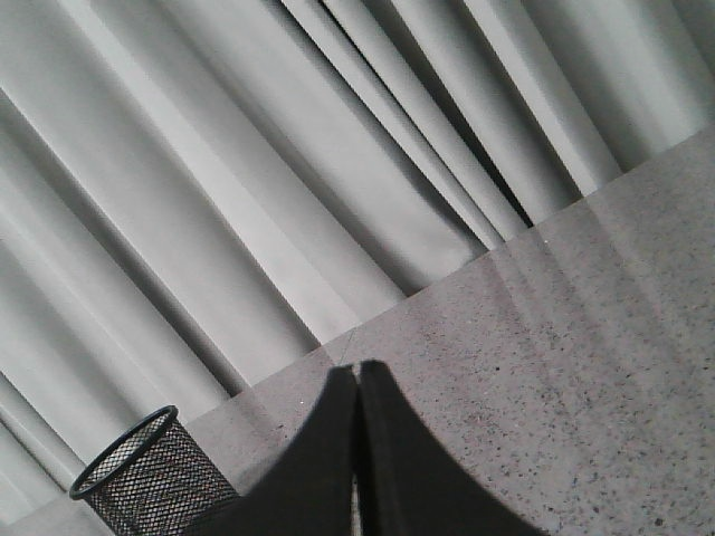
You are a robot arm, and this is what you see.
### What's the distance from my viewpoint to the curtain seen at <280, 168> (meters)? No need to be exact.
Around 0.65 meters.

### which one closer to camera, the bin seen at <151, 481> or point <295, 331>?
The bin seen at <151, 481> is nearer the lens.

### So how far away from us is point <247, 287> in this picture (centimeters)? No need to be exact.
Roughly 71 centimeters from the viewpoint.

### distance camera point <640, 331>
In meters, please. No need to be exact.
Looks like 0.32 meters.

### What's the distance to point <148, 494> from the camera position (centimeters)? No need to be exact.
Somewhere near 39 centimeters.

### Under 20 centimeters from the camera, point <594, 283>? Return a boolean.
false

